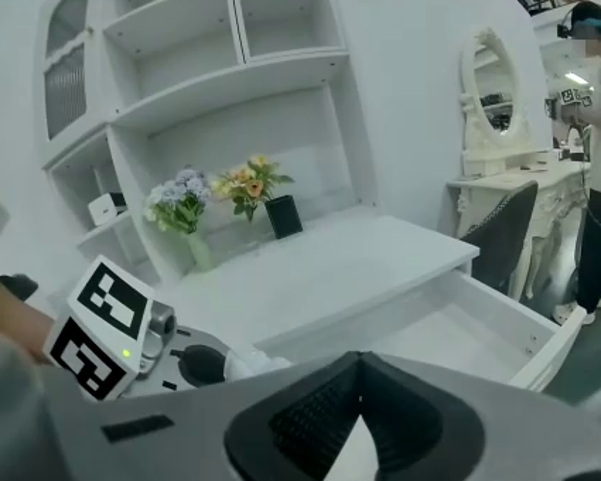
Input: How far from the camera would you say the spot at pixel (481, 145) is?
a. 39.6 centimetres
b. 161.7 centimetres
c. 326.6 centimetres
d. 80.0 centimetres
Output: d
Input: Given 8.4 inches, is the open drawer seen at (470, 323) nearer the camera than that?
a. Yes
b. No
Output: b
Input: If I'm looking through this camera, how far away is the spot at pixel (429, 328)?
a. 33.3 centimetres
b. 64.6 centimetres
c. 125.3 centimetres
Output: a
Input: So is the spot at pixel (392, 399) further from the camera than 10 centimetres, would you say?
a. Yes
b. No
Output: b
